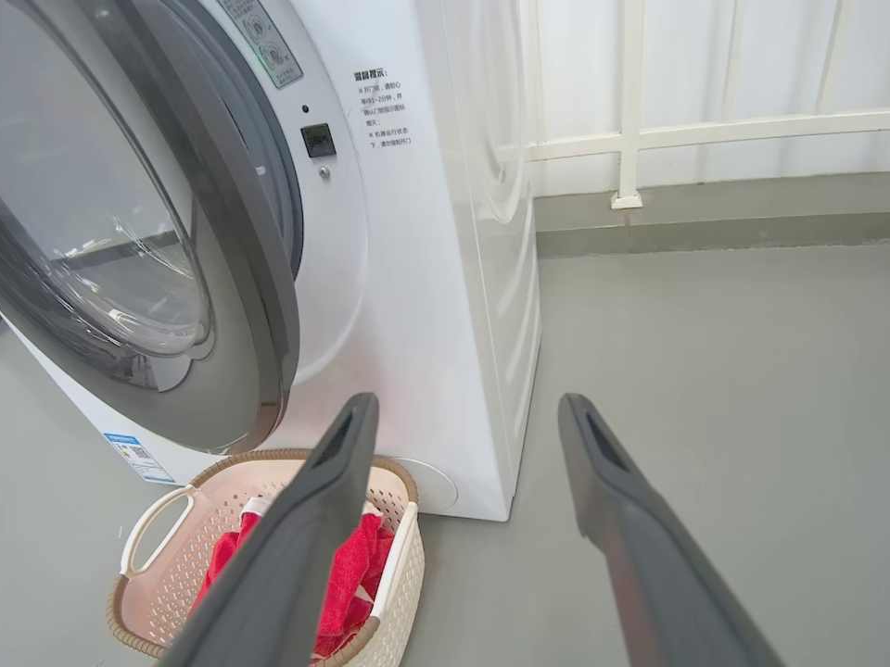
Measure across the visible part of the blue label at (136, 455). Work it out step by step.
Real size ≈ 10.5 cm
Edges: (116, 433), (161, 483)
Size in pixels = sqrt((161 - 116)^2 + (483 - 433)^2) = 67 px
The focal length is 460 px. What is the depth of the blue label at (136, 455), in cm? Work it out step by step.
Depth = focal length * real size / size in pixels = 460 * 10.5 / 67 = 72.1 cm
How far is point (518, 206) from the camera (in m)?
0.572
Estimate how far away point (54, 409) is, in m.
0.992
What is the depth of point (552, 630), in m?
0.435
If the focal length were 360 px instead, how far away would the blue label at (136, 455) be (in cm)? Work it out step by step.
Depth = focal length * real size / size in pixels = 360 * 10.5 / 67 = 56.4 cm
